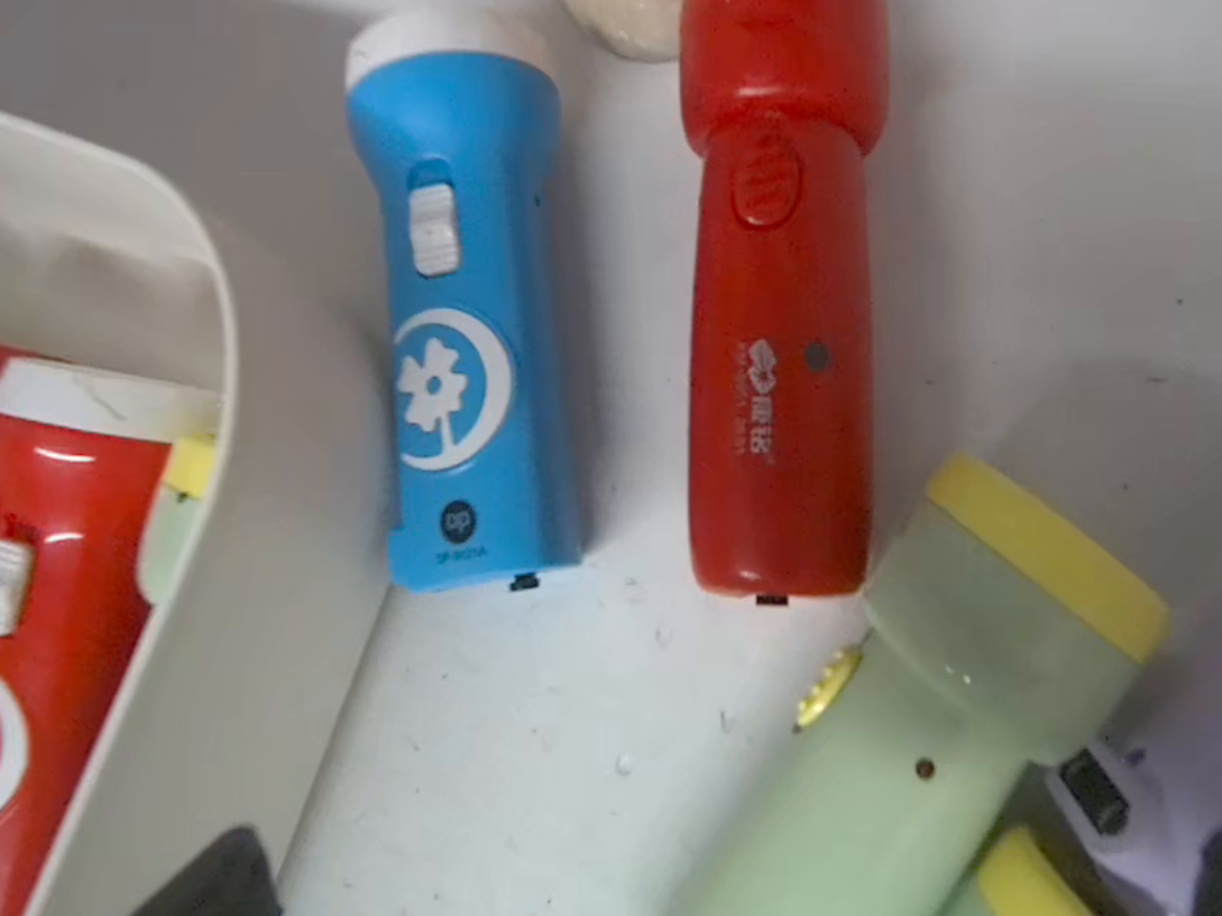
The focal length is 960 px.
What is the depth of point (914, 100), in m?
0.225
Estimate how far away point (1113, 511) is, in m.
0.193
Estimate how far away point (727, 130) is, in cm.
19.6
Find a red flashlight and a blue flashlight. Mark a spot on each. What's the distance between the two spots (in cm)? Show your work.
Red flashlight: pixel (784, 7), depth ≈ 19.0 cm
Blue flashlight: pixel (451, 97), depth ≈ 20.5 cm
Gap in the image plane ≈ 7.1 cm
Depth gap = 20.5 - 19.0 = 1.5 cm
Total distance = sqrt(gap in the image plane^2 + depth gap^2) = sqrt(7.1^2 + 1.5^2) = 7.3 cm
